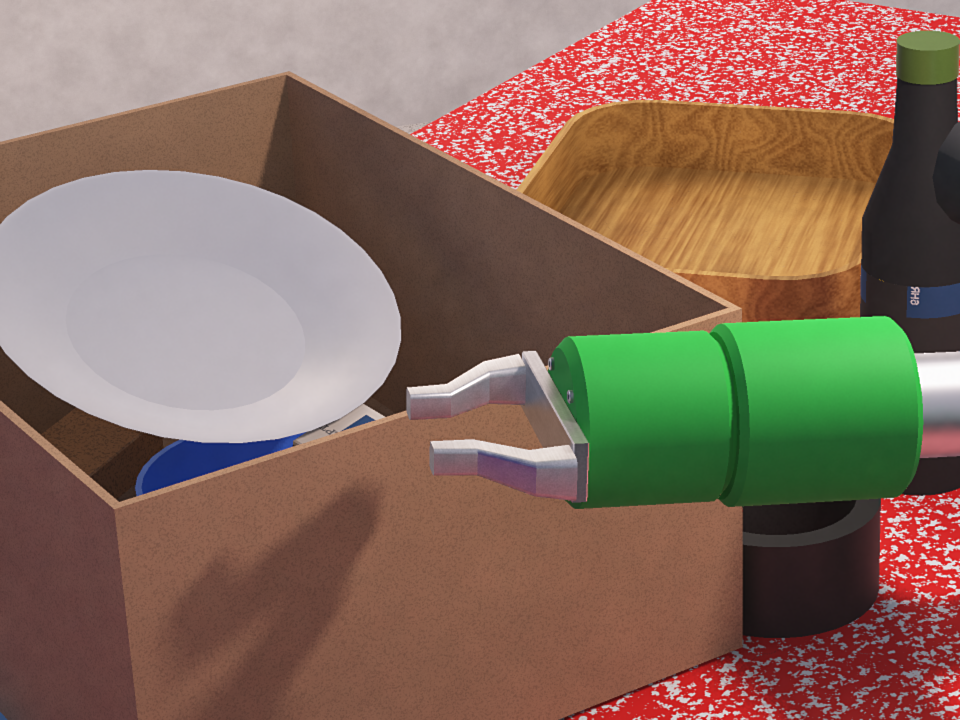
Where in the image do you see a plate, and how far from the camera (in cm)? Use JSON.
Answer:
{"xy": [193, 306], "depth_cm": 134.1}

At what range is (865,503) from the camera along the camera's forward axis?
1.28m

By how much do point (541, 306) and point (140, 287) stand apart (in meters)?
0.20

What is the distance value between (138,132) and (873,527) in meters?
0.45

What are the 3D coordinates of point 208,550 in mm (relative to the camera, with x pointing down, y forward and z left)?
(74, 1076, 106)

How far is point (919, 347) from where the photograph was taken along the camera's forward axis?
1.35 meters

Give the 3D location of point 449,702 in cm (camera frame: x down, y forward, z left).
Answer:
(14.6, 117.3, 1.3)

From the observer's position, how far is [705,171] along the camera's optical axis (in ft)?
5.90

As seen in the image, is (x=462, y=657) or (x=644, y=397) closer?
(x=644, y=397)

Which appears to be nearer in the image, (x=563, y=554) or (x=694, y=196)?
(x=563, y=554)

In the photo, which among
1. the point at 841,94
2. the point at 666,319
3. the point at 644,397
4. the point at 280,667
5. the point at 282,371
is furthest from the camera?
the point at 841,94

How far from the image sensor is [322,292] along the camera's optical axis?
1.36 metres

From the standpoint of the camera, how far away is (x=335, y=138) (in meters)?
1.46

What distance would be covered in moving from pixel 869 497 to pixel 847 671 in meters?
0.21

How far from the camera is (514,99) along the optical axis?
1.95 metres

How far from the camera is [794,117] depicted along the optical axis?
5.798 ft

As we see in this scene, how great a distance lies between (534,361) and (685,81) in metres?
0.93

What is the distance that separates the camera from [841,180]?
1773 mm
